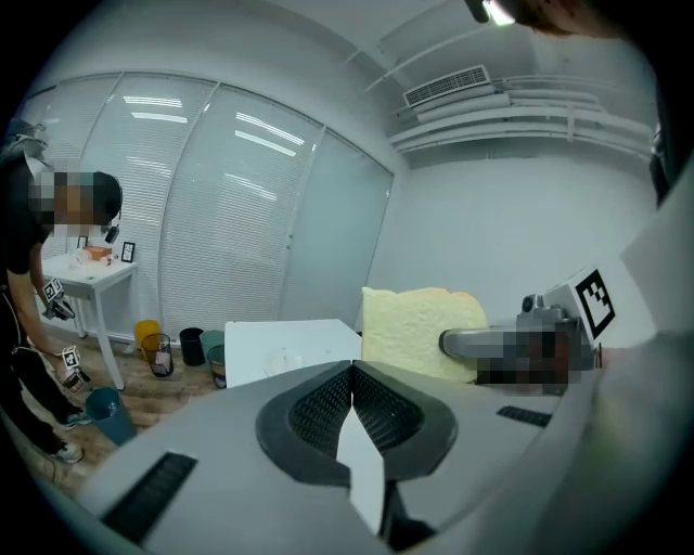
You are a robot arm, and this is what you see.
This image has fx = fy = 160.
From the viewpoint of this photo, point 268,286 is 1.4 metres away.
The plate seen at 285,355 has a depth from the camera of 0.5 metres.
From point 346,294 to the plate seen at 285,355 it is 1.4 metres.
